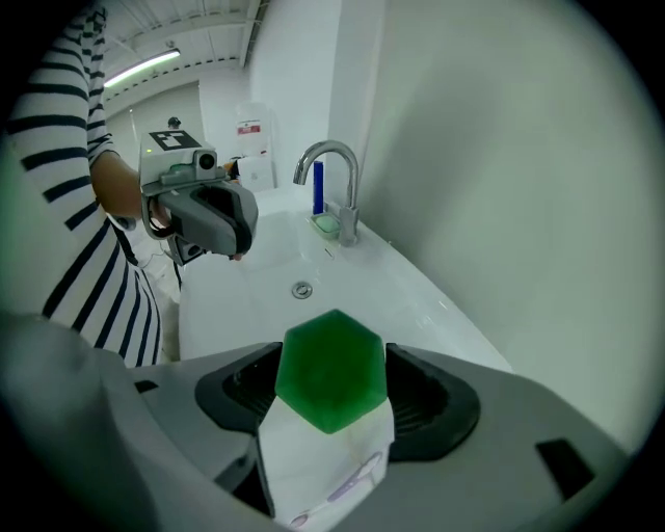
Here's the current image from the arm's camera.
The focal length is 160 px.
Nearer to camera: pixel x=307, y=327, or pixel x=354, y=185?
Pixel x=307, y=327.
What depth does the camera see the green hexagonal cap near x=333, y=366 at, in cm?
7.0cm.
Would pixel x=239, y=214 be more than 6.5cm from the camera in this shot?
Yep.
Taking depth into account, what's the distance between the green hexagonal cap near x=333, y=366 and pixel x=307, y=327, in cm?
2.6cm.
i need the depth for pixel x=286, y=241
I need it in cm.
60.5cm.
what is distance between pixel x=373, y=245 and pixel x=239, y=214
I need it in cm.
34.3cm.
From where this photo was taken, how far away is pixel x=373, y=245, in cm?
40.7cm.
camera to pixel x=257, y=272 distance pls
I need it in cm.
51.6cm.
